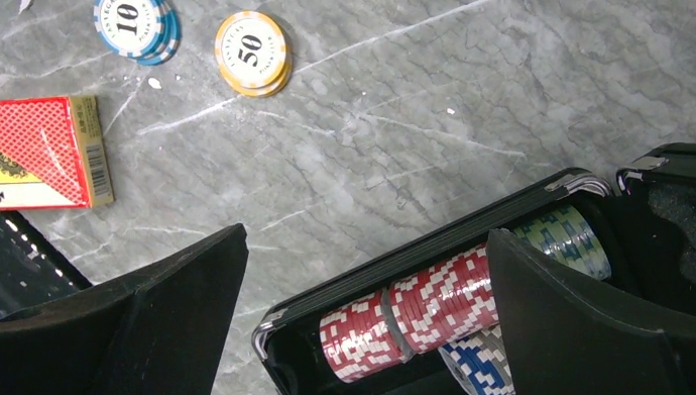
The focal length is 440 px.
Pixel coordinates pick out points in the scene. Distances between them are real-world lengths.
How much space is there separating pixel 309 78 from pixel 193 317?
16.4cm

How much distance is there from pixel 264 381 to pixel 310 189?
0.138m

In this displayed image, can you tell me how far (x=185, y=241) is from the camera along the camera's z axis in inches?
11.24

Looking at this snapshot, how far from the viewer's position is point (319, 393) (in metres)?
0.264

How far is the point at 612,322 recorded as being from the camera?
0.224ft

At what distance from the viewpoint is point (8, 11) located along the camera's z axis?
10.54 inches

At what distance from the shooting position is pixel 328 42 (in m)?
0.237

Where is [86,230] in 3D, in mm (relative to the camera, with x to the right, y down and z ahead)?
(-169, 21, 297)

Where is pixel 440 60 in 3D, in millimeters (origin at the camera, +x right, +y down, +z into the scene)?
(49, -73, 228)

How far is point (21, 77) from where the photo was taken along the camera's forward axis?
27.7 centimetres

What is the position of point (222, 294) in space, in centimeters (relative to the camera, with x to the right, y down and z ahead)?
(-3.6, 2.8, 13.2)

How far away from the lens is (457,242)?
0.218 m

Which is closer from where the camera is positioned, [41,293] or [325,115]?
[325,115]

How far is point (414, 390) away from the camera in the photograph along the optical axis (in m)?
0.270

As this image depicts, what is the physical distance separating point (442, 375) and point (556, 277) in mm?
191

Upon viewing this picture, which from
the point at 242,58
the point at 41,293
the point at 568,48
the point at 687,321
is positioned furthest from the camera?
the point at 41,293

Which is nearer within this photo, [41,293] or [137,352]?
[137,352]

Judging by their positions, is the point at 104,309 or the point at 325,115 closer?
the point at 104,309

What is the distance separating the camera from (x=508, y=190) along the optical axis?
0.783 ft

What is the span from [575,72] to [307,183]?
6.25 inches

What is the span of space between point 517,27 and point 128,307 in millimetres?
213

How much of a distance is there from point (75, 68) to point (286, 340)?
0.669 ft

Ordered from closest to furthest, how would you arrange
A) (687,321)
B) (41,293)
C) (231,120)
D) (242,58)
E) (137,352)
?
1. (687,321)
2. (137,352)
3. (242,58)
4. (231,120)
5. (41,293)
